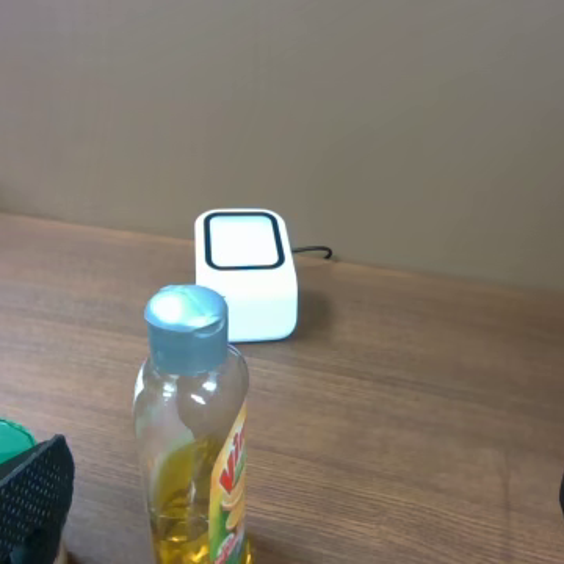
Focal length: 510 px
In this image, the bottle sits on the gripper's left.
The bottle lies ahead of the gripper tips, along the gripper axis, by 9.0cm.
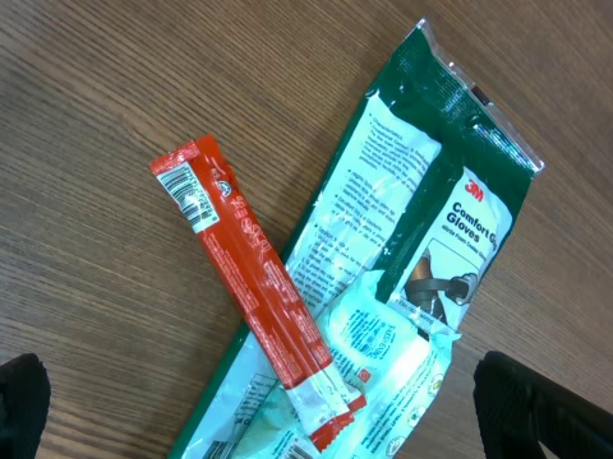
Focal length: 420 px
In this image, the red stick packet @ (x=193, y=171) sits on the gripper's left.
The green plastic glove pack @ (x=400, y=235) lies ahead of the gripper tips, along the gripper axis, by 13.5cm.
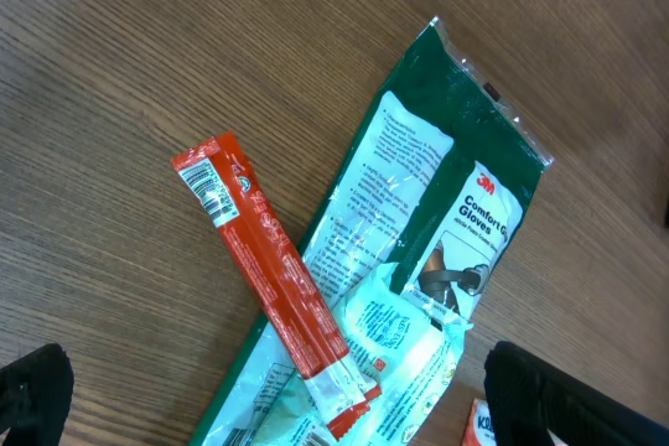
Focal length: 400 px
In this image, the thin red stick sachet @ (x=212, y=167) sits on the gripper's left.
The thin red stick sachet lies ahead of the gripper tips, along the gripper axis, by 11.1cm.
